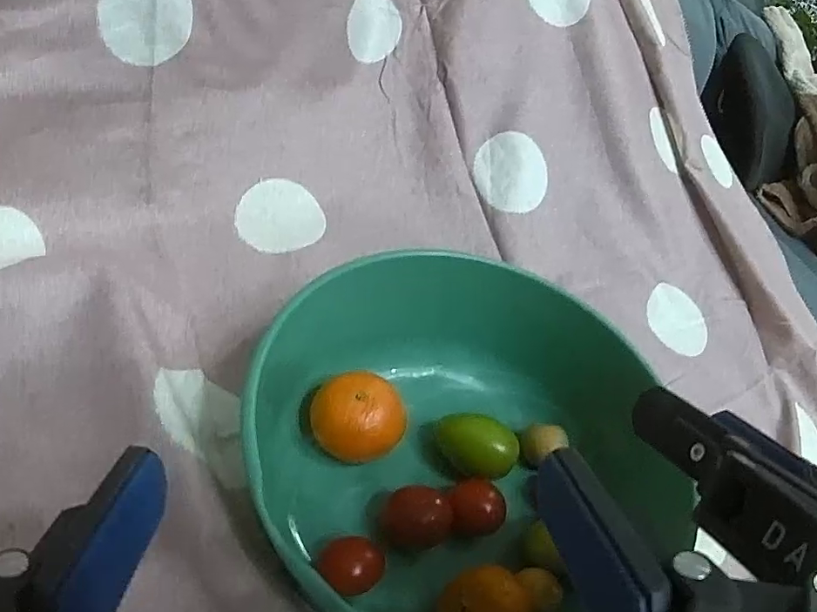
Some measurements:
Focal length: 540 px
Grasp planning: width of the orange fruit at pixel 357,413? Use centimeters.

~4.4 cm

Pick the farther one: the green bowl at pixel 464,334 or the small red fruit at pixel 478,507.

The green bowl

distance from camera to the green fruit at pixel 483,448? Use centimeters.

~25.1 cm

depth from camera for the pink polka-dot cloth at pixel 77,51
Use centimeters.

~26.6 cm

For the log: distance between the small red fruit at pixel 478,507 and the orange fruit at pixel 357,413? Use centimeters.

~7.2 cm

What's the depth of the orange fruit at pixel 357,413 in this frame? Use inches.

~9.5 in

